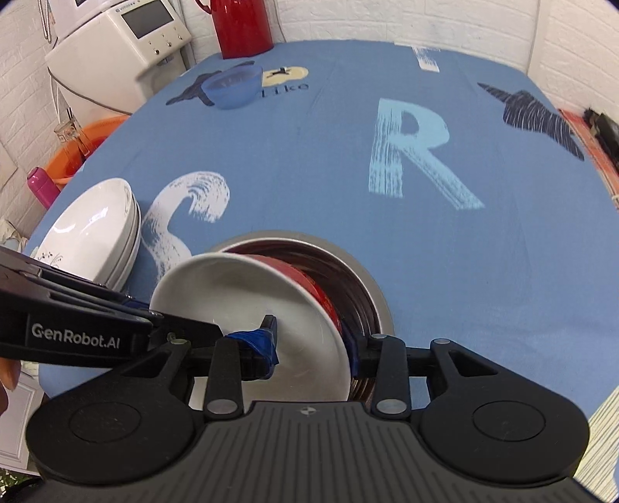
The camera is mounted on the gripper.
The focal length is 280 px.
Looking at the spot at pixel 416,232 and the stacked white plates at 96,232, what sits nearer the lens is the spot at pixel 416,232.
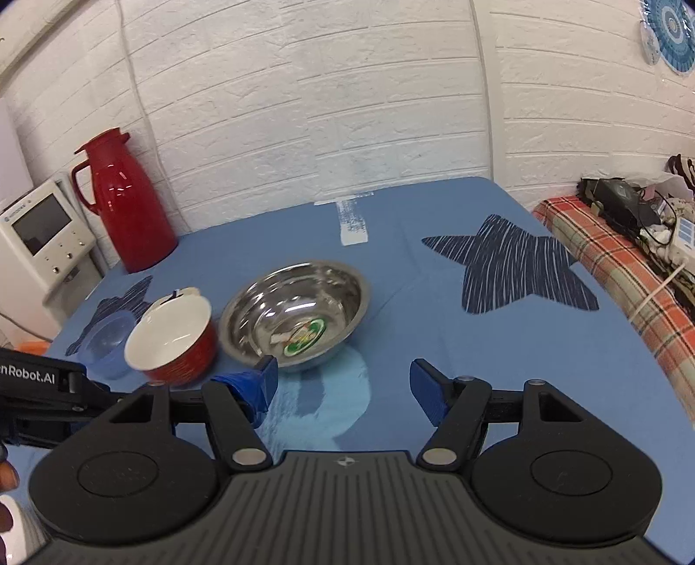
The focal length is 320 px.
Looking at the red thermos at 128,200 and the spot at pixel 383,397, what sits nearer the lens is the spot at pixel 383,397.
